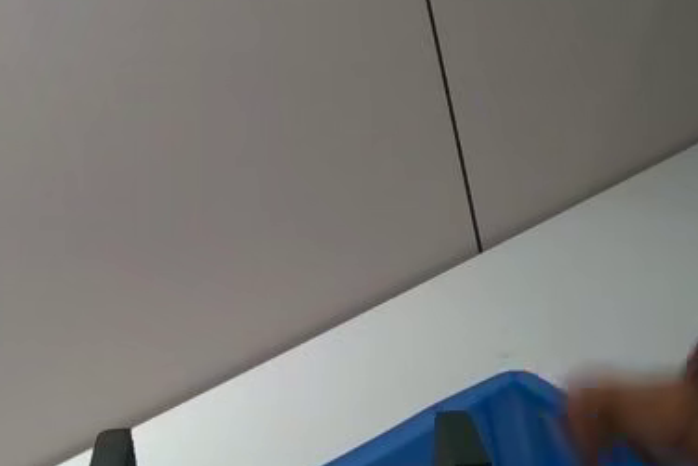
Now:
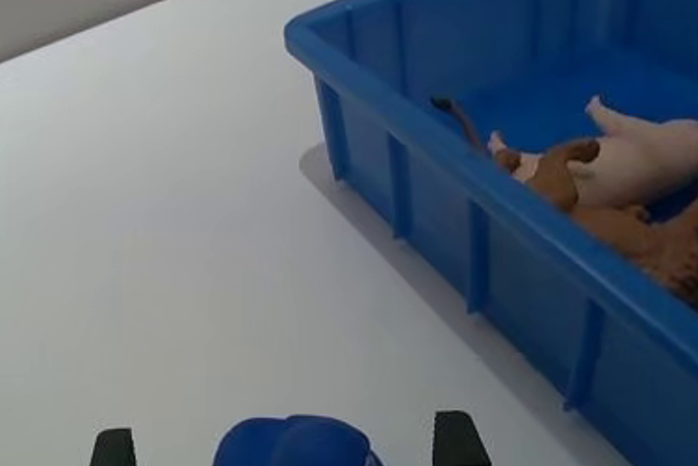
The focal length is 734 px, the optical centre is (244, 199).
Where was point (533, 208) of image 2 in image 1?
out of view
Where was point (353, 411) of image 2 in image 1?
out of view
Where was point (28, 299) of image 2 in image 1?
out of view
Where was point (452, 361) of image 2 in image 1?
out of view
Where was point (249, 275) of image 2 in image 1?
out of view
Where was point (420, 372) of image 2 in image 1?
out of view
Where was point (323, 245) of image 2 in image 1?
out of view
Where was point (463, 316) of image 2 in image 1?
out of view
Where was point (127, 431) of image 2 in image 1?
out of view
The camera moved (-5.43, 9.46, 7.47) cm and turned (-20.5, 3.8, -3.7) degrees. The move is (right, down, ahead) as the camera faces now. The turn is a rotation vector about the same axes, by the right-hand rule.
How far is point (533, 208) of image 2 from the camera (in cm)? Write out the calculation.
In image 1: out of view, so can't triangulate
Depth ≈ 19.3 cm
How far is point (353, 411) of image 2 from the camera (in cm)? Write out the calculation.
In image 1: out of view, so can't triangulate
Depth ≈ 24.1 cm
